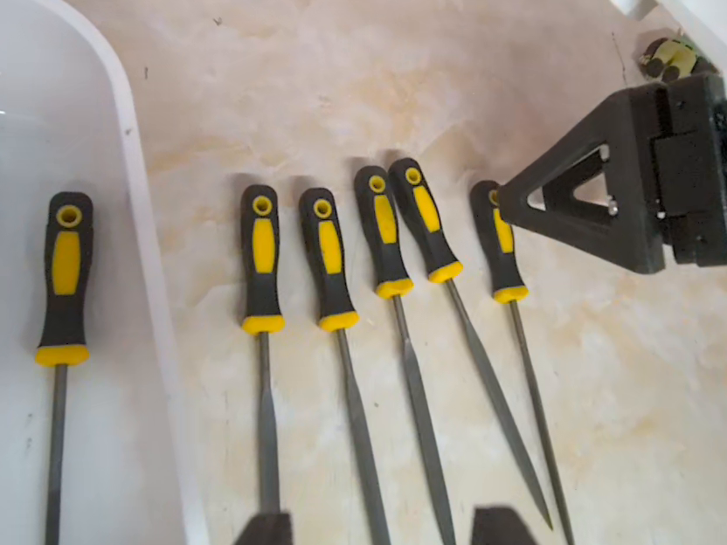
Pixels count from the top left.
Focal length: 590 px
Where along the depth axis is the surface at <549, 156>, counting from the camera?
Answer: 262 mm
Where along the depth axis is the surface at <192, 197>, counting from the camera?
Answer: 264 mm
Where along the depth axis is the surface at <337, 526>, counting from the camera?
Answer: 247 mm
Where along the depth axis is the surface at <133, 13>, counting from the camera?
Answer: 280 mm
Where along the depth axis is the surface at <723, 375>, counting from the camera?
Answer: 351 mm
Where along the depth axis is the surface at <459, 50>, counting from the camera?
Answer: 352 mm
